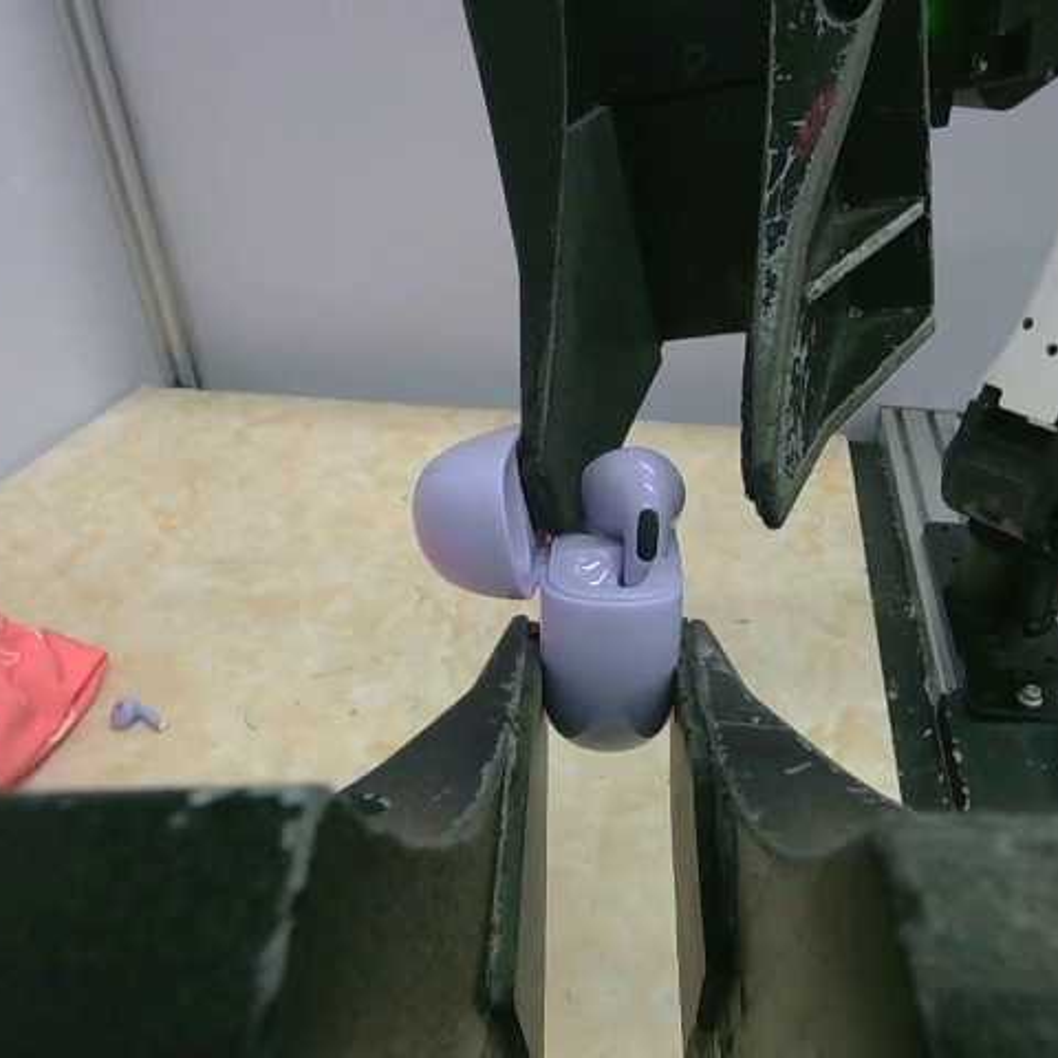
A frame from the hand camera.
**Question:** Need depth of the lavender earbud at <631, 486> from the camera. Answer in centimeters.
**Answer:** about 12.5 centimeters

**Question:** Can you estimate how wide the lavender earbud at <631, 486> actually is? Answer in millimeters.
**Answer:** about 14 millimeters

